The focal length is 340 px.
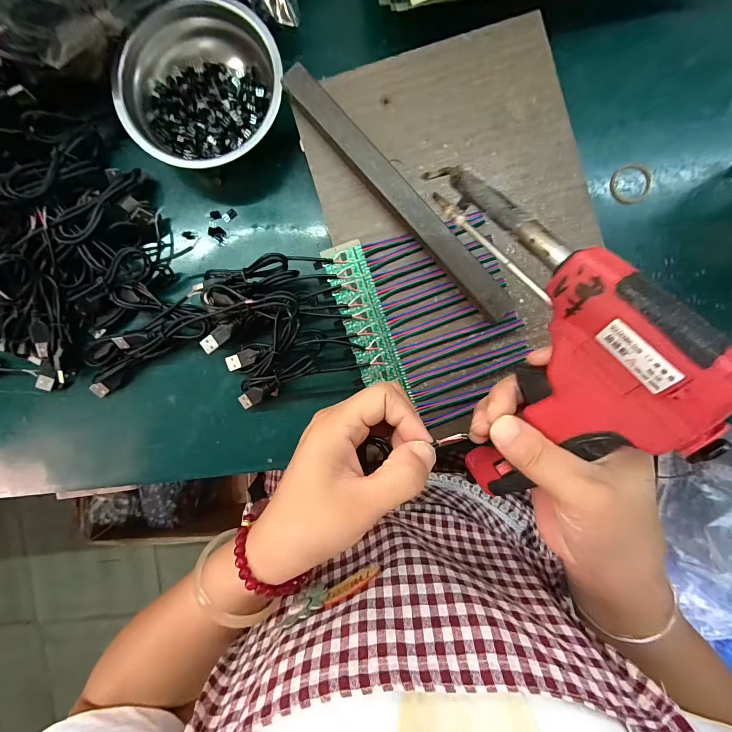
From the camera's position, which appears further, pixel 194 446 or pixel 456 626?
pixel 194 446

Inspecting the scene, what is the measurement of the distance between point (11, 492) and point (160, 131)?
0.344 meters

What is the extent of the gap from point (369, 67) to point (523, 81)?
119 mm

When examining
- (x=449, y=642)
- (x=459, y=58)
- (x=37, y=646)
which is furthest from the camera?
(x=37, y=646)

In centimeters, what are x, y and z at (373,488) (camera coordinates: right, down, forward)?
(0.4, 6.1, 17.0)

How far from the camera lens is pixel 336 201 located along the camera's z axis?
0.269 m

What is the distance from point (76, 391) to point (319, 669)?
11.69 inches

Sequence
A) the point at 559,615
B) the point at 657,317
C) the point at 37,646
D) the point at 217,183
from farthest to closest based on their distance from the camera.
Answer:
the point at 37,646
the point at 217,183
the point at 559,615
the point at 657,317

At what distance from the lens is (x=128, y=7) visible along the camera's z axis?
0.248m

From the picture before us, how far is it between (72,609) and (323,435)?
144.2 cm

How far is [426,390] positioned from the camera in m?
0.270

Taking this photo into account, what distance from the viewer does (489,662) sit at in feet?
0.560

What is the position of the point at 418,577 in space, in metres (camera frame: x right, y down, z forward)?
(0.032, 0.131, 0.212)

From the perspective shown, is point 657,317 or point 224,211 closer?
point 657,317

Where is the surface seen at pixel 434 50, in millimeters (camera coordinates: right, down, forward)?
(53, -241, 262)

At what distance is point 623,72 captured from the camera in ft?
0.979

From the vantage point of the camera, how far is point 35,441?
0.306m

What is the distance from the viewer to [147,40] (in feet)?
0.875

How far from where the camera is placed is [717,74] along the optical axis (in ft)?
0.957

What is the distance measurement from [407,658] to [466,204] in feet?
0.818

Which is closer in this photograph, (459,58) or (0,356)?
(459,58)

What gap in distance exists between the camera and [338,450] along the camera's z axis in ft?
0.588

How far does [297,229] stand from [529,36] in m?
0.230
